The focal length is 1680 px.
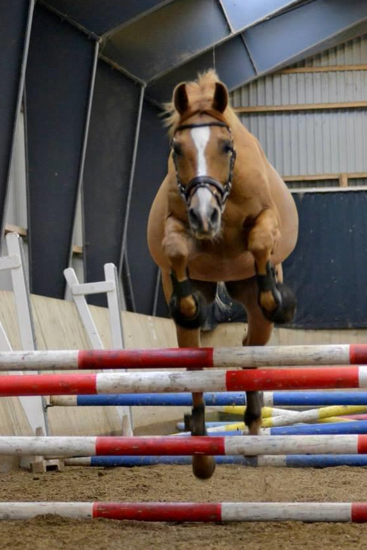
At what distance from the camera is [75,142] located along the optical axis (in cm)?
2115

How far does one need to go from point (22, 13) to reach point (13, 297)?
341 cm

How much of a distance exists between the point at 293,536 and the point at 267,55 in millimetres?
24601

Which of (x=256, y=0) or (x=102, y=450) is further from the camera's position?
(x=256, y=0)

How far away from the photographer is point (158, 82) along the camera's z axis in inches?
1081

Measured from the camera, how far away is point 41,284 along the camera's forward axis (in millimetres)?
21045

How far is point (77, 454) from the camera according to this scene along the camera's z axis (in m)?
7.93

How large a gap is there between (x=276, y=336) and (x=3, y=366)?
80.0 ft

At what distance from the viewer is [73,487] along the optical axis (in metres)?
11.6

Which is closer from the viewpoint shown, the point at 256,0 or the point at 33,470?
the point at 33,470

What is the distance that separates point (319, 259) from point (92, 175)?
8792 mm

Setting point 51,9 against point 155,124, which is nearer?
point 51,9

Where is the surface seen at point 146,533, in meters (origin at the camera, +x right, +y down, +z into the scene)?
(-0.17, 1.21, 7.85)

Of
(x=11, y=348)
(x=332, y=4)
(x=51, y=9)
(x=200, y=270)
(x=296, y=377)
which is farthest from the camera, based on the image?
(x=332, y=4)

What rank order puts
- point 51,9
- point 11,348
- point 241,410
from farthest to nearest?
point 51,9
point 241,410
point 11,348

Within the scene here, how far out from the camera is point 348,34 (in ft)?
108

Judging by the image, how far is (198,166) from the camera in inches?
282

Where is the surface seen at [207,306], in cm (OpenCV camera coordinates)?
(13, 16, 888)

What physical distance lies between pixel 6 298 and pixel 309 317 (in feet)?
55.1

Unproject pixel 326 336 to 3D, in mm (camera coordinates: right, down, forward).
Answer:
(2686, 1153, 31536)

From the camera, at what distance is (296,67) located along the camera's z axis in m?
34.1

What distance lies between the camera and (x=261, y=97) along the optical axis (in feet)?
112

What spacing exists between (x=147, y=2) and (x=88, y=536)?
14740mm
